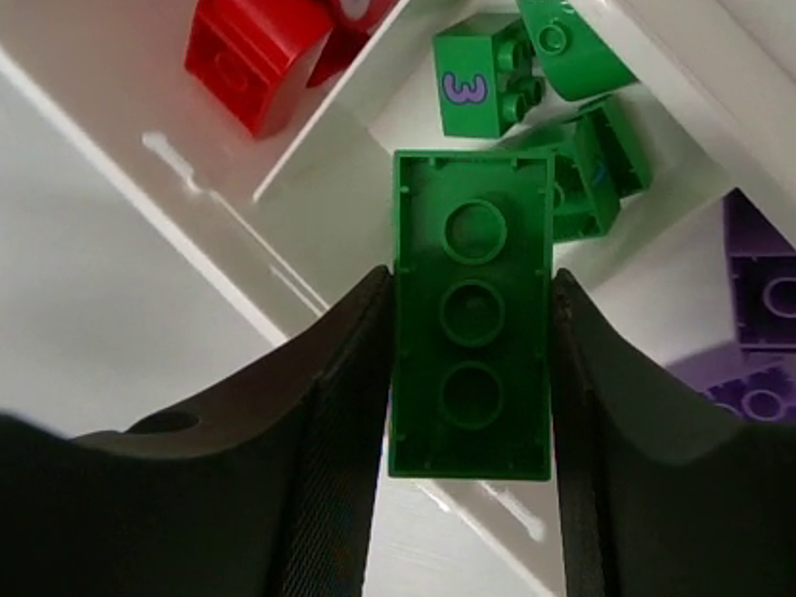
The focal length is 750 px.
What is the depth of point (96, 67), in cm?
22.5
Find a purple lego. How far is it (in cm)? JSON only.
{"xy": [762, 389], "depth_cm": 24.6}
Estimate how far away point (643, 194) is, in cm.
23.6
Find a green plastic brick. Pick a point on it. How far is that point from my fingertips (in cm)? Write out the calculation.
Where the fingertips would meet: pixel (473, 288), depth: about 14.9 cm
Green plastic brick: pixel (473, 211), depth: about 14.6 cm
Forward = object depth - fingertip depth = 14.6 - 14.9 = -0.3 cm
Right of the fingertips: about 0.0 cm
Down from the fingertips: about -1.5 cm
Total distance = sqrt(forward^2 + right^2 + down^2) = sqrt((-0.3)^2 + 0.0^2 + (-1.5)^2) = 1.5 cm
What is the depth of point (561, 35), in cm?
21.5
